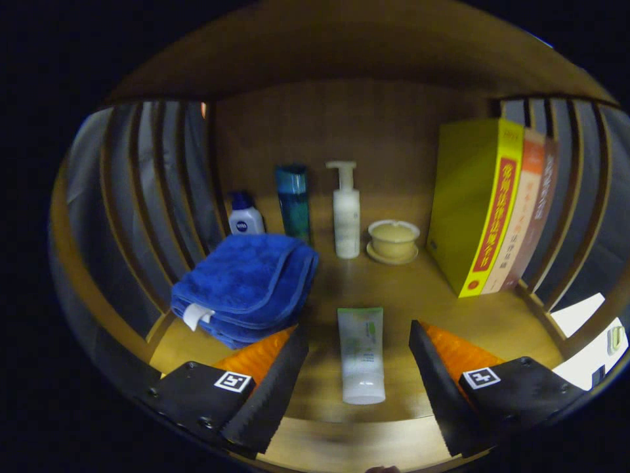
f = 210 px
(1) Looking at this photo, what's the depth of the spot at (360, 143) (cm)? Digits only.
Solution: 40.6
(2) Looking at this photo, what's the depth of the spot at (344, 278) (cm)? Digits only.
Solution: 40.5
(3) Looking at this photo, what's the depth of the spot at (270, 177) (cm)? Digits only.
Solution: 47.3
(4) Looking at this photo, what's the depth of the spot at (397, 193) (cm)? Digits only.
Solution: 44.4
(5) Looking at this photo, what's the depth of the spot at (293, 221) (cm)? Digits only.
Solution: 46.0
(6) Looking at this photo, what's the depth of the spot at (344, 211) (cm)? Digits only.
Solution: 43.5
